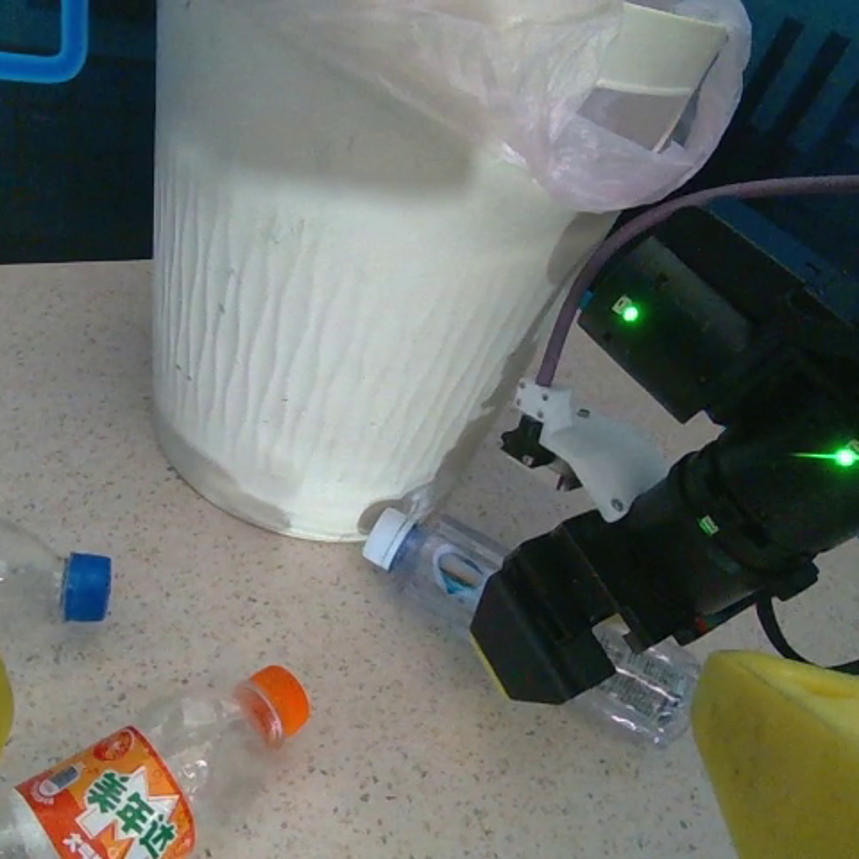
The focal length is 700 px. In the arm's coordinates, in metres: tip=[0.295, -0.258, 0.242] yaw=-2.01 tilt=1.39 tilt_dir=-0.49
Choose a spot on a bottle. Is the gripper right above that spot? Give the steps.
Bottle: pixel (158, 791)
Where the gripper would land: below the image
Offset right in the image ≈ -0.021 m
Offset up in the image ≈ 0.057 m
Image right, in the arm's axes = (cos(yaw), sin(yaw)) = (cos(-2.01), sin(-2.01)) = (-0.425, -0.905)
Image up, in the arm's axes = (-sin(yaw), cos(yaw)) = (0.905, -0.425)
Move = offset right × image right + offset up × image up = -0.021 × (-0.425, -0.905) + 0.057 × (0.905, -0.425) = (0.061, -0.005) m
Goal = tip + move = (0.295, -0.258) + (0.061, -0.005) = (0.356, -0.263) m
Distance to move = √(0.061² + (-0.005)²) = 0.061 m
Lined up (within 0.02 m)? 0.061 ≥ 0.02, so no
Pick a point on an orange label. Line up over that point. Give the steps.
Orange label: pixel (111, 804)
Where the gripper would land: below the image
Offset right in the image ≈ -0.035 m
Offset up in the image ≈ 0.052 m
Image right, in the arm's axes = (cos(yaw), sin(yaw)) = (cos(-2.01), sin(-2.01)) = (-0.425, -0.905)
Image up, in the arm's axes = (-sin(yaw), cos(yaw)) = (0.905, -0.425)
Move = offset right × image right + offset up × image up = -0.035 × (-0.425, -0.905) + 0.052 × (0.905, -0.425) = (0.062, 0.010) m
Goal = tip + move = (0.295, -0.258) + (0.062, 0.010) = (0.357, -0.248) m
Distance to move = √(0.062² + 0.010²) = 0.063 m
Already lined up (within 0.02 m)? 0.063 ≥ 0.02, so no
